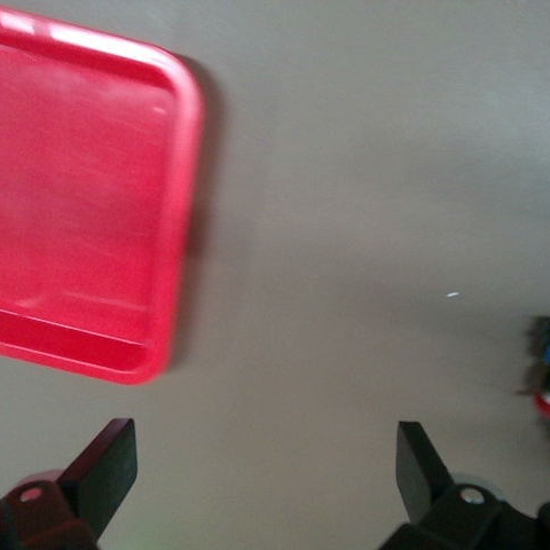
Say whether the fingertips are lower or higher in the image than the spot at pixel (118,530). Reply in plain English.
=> In the image, the fingertips appear higher than the spot at pixel (118,530).
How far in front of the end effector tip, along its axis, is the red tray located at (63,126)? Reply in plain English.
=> Looking down the gripper's axis, the fingertips are behind the red tray by 7.0 inches.
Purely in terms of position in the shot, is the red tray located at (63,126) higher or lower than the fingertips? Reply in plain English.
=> In the shot, the red tray located at (63,126) appears higher than the fingertips.
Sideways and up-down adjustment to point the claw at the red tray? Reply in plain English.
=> Aligning the claw with the red tray in the gripper frame takes 6.4 inches to the left and 6.3 inches up.
